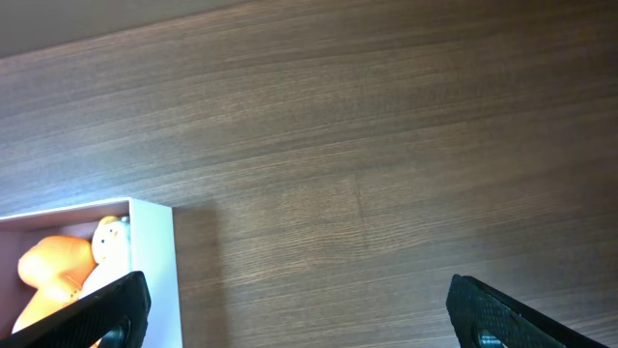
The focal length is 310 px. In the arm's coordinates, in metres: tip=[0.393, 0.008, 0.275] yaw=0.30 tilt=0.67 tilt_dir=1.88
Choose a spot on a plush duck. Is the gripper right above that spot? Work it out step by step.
Plush duck: pixel (112, 233)
Going straight down, the gripper lands at: (308, 259)
Error right in the picture ≈ -0.223 m
Error up in the picture ≈ 0.028 m
Picture right, in the arm's axes = (cos(yaw), sin(yaw)) = (cos(0.30), sin(0.30)) = (0.955, 0.296)
Picture up, in the arm's axes = (-sin(yaw), cos(yaw)) = (-0.296, 0.955)
Move = error right × picture right + error up × picture up = -0.223 × (0.955, 0.296) + 0.028 × (-0.296, 0.955) = (-0.221, -0.039) m
Target = tip + move = (0.393, 0.008) + (-0.221, -0.039) = (0.172, -0.031) m
Distance to move = √((-0.221)² + (-0.039)²) = 0.224 m
Lined up (within 0.02 m)? 0.224 ≥ 0.02, so no
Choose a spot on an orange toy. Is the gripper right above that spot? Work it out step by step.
Orange toy: pixel (56, 264)
Going straight down, the gripper lands at: (308, 259)
Error right in the picture ≈ -0.267 m
Error up in the picture ≈ -0.005 m
Picture right, in the arm's axes = (cos(yaw), sin(yaw)) = (cos(0.30), sin(0.30)) = (0.955, 0.296)
Picture up, in the arm's axes = (-sin(yaw), cos(yaw)) = (-0.296, 0.955)
Move = error right × picture right + error up × picture up = -0.267 × (0.955, 0.296) + (-0.005) × (-0.296, 0.955) = (-0.254, -0.084) m
Target = tip + move = (0.393, 0.008) + (-0.254, -0.084) = (0.139, -0.076) m
Distance to move = √((-0.254)² + (-0.084)²) = 0.268 m
Lined up (within 0.02 m)? 0.268 ≥ 0.02, so no
